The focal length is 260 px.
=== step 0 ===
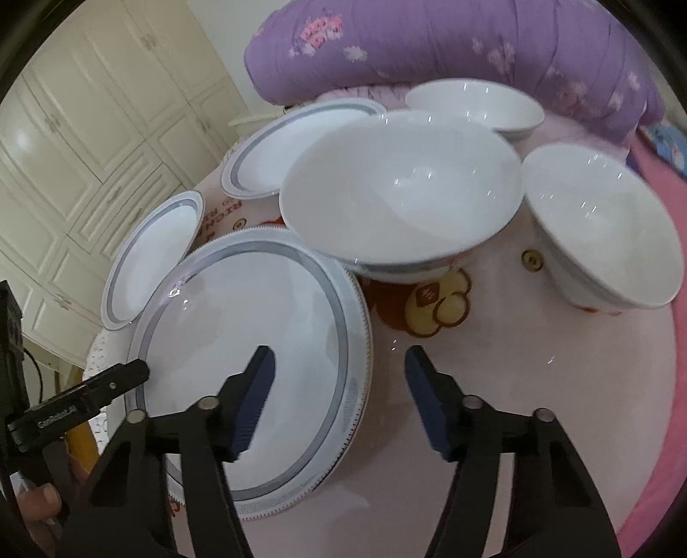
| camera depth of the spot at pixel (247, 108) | 141.0 centimeters. |
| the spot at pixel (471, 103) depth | 18.1 centimeters. |
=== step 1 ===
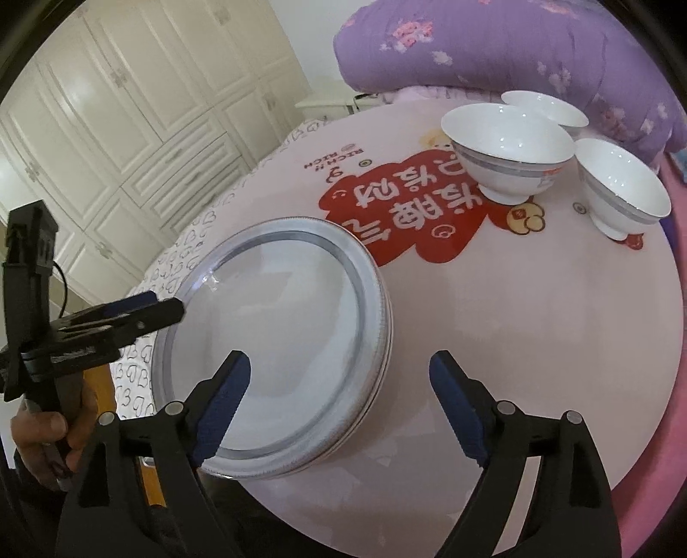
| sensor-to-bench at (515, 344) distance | 14.1 centimeters. |
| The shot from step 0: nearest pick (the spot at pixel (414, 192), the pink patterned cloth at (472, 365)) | The pink patterned cloth at (472, 365). |
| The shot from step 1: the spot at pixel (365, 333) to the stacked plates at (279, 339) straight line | 7.9 centimeters. |
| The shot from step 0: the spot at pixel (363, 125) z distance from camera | 15.4 centimeters. |
